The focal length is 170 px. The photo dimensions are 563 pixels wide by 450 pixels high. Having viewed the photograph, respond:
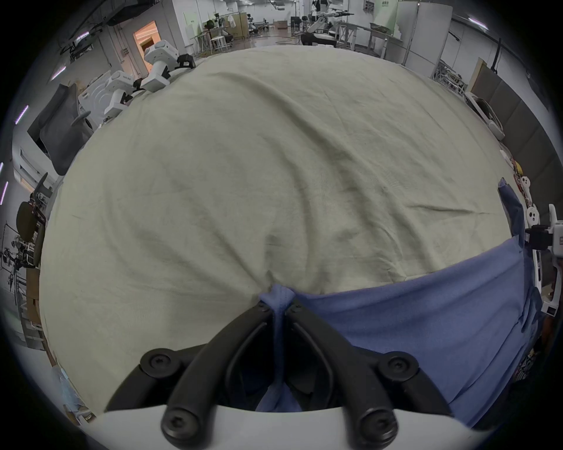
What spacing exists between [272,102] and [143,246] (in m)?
0.213

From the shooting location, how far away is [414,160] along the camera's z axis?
130 millimetres

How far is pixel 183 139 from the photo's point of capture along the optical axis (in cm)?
15.6

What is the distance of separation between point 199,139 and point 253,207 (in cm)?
10.7

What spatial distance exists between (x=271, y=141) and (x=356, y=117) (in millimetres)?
109

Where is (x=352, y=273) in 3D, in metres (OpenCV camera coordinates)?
(0.051, 0.034, 0.110)

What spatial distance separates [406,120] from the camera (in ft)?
0.525

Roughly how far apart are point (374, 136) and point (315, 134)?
0.066 m

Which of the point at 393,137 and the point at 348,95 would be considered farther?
the point at 348,95

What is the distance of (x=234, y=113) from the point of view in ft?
0.544

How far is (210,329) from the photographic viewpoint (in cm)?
10.5

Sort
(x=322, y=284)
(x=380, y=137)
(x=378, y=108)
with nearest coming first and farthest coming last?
1. (x=322, y=284)
2. (x=380, y=137)
3. (x=378, y=108)

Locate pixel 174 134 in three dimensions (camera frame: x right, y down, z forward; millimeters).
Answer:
(-135, -116, 163)

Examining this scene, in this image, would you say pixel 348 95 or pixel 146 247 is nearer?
pixel 146 247

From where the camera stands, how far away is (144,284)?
0.359 feet

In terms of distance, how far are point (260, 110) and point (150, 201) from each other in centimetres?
15.5

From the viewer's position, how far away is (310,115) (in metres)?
0.156

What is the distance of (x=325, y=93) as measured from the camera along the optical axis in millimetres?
181

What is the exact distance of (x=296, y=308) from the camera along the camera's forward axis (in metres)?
0.086

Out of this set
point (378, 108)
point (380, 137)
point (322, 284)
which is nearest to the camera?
point (322, 284)

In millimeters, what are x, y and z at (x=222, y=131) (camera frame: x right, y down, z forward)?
(-63, -101, 153)

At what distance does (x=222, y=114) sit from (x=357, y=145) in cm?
16.1
